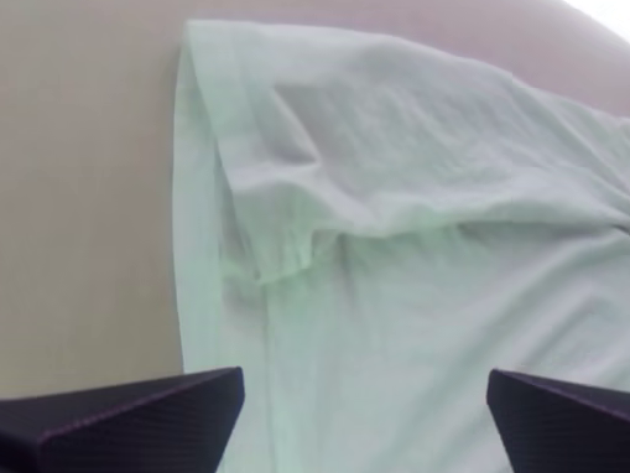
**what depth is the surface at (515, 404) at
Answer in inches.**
That's 3.4 inches.

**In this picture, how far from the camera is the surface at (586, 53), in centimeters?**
42.7 centimeters.

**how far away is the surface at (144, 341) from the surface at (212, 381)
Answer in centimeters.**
Best guess: 9.0 centimeters.

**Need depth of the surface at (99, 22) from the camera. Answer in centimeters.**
Looks like 20.3 centimeters.

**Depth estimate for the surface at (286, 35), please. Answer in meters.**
I'd estimate 0.229 meters.

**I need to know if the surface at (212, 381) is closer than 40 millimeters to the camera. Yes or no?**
no

